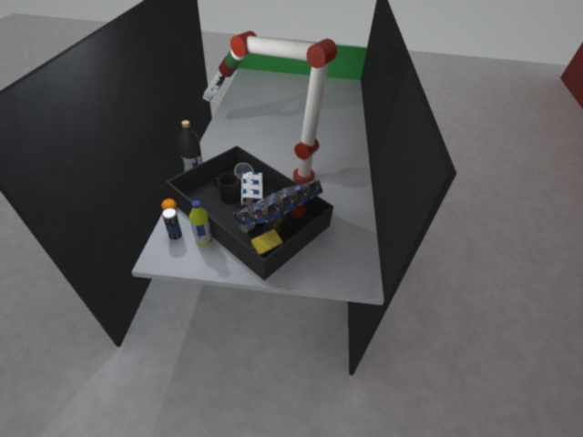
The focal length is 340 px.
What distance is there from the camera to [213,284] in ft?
4.119

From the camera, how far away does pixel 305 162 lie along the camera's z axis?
5.182 ft

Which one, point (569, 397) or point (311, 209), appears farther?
point (569, 397)

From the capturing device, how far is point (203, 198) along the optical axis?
5.071ft

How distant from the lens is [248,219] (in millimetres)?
1234

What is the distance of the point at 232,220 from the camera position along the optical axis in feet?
4.777

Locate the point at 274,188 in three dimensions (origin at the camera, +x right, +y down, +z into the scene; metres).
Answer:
(-0.080, -0.145, 1.599)

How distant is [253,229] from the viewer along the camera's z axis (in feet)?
4.678

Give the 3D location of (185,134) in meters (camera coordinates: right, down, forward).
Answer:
(-0.450, -0.357, 1.427)

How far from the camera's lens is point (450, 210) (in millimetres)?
2640

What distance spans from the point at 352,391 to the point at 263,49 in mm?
1621

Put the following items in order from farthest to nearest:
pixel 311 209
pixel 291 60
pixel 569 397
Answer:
pixel 291 60
pixel 569 397
pixel 311 209

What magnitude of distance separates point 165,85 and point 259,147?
0.680 m

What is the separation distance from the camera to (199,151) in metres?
1.507

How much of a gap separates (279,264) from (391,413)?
982 millimetres

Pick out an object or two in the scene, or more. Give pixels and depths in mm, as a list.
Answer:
- box (278, 205): 1177 mm
- sponge (266, 242): 1237 mm
- bottle (189, 147): 1451 mm

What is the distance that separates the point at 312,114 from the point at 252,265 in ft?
2.188

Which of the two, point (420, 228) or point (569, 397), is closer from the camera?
point (420, 228)
